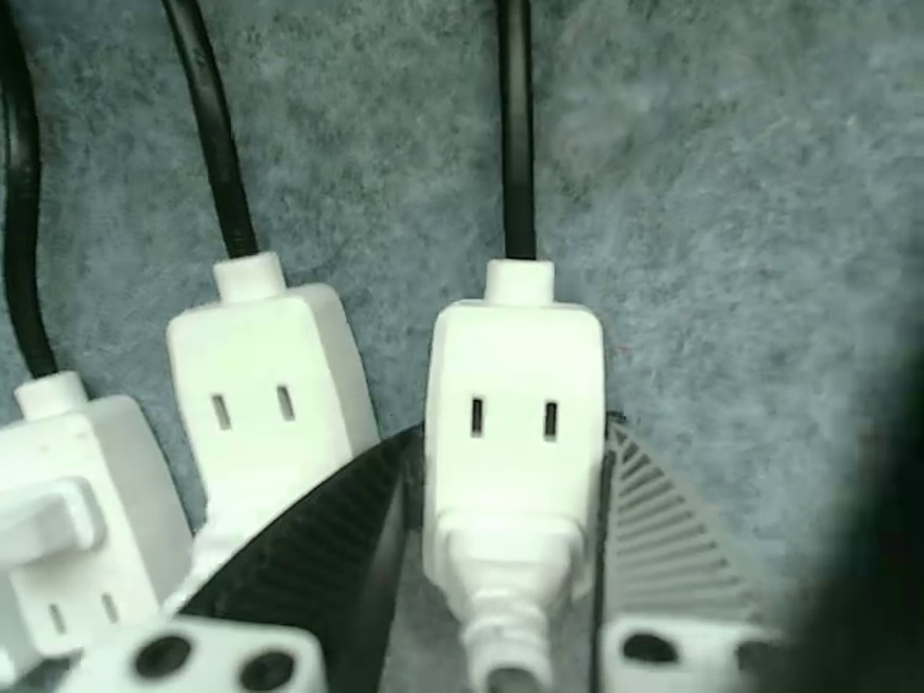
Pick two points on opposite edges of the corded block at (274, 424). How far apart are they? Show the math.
True size ≈ 3.3 cm
Edges: (186, 428), (375, 421)
Size in pixels = √((375 - 186)² + (428 - 421)²) = 189 px
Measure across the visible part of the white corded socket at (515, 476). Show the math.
True size ≈ 2.9 cm
Edges: (426, 475), (597, 478)
Size in pixels = √((597 - 426)² + (478 - 475)²) = 171 px
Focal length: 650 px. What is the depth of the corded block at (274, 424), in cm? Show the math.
Distance from the camera = focal length × true size / size in pixels = 650 × 3.3 / 189 = 11.3 cm
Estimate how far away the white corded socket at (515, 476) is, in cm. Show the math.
Distance from the camera = focal length × true size / size in pixels = 650 × 2.9 / 171 = 11.0 cm
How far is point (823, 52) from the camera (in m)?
0.106
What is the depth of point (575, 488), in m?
0.106
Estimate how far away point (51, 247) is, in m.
0.131
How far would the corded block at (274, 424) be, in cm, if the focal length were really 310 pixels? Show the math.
Distance from the camera = focal length × true size / size in pixels = 310 × 3.3 / 189 = 5.4 cm
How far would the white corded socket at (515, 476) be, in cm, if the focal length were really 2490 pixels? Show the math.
Distance from the camera = focal length × true size / size in pixels = 2490 × 2.9 / 171 = 42.2 cm
